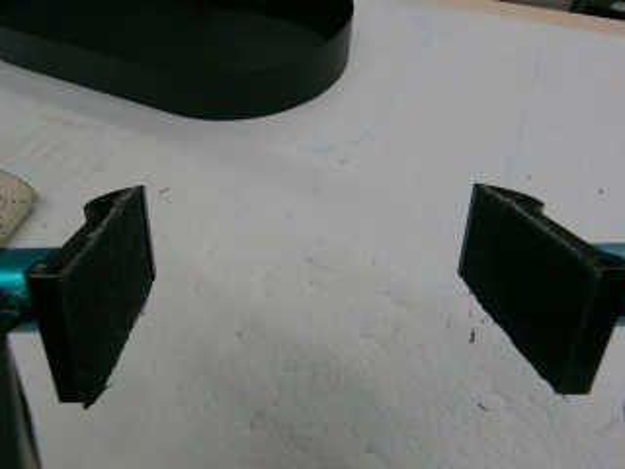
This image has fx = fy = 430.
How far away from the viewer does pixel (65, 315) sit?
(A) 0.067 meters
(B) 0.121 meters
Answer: A
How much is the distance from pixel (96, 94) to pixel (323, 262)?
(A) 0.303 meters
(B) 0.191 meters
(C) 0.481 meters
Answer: B
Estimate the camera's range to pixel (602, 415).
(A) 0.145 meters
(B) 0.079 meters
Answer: A
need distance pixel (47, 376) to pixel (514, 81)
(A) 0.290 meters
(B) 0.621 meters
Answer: A
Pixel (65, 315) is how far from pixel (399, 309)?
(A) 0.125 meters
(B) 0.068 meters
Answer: A
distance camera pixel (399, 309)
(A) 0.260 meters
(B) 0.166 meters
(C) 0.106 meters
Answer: B
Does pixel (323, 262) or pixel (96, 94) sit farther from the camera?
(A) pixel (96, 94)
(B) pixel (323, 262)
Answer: A
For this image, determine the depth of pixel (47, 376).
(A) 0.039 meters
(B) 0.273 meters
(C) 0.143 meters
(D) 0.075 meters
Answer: C
